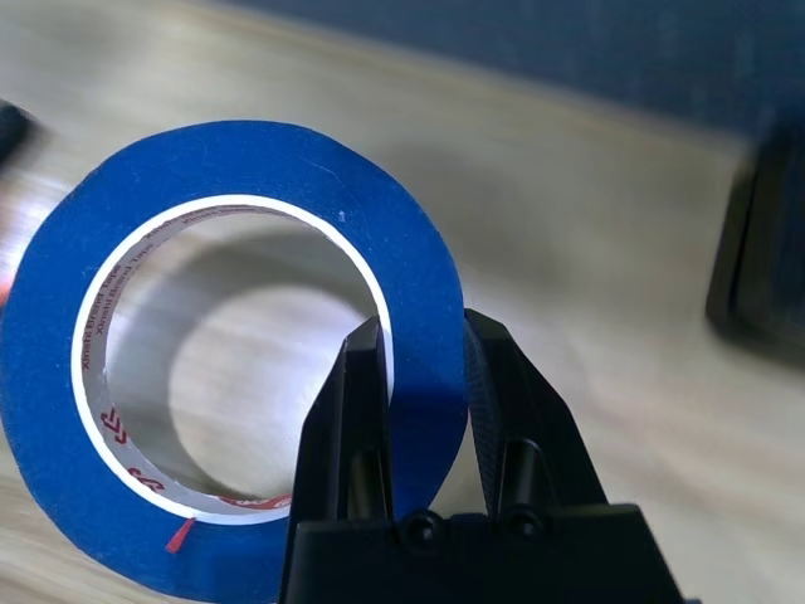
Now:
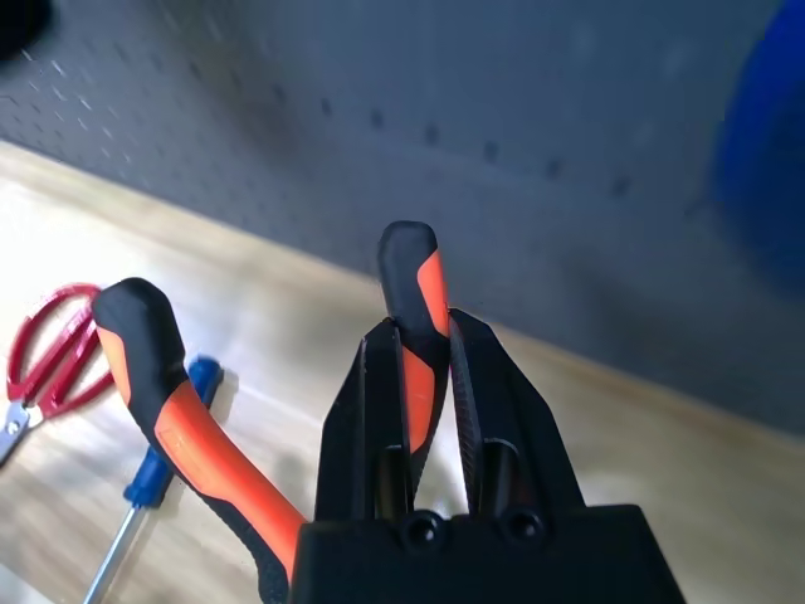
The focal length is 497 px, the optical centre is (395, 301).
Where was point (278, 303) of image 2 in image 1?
out of view
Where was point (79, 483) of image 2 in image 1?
out of view
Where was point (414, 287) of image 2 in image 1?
moved
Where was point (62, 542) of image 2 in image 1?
out of view
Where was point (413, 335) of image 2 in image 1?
moved
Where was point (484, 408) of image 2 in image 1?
on the gripper
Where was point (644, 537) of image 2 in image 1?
on the gripper
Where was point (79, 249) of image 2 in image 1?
out of view
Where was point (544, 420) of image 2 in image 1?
on the gripper
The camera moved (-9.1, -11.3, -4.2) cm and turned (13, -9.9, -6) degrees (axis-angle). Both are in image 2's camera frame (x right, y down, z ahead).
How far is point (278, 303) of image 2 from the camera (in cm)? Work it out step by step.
Same point in image 1: out of view, so can't triangulate
Depth by eye ≈ 30.7 cm
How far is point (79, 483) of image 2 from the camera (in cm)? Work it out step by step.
Same point in image 1: out of view, so can't triangulate
Depth by eye ≈ 26.4 cm
